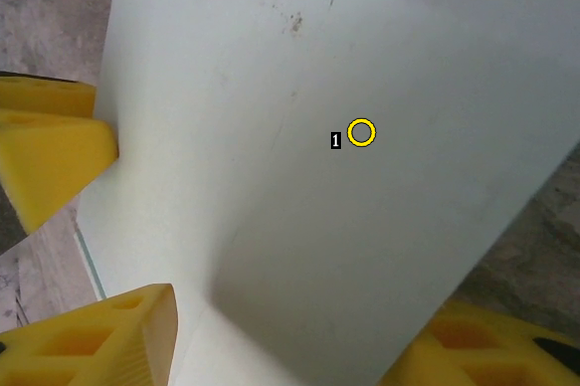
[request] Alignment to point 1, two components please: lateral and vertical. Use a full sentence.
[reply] Centering the claw on point 1 means moving it 1.5 cm right and 4.8 cm up.
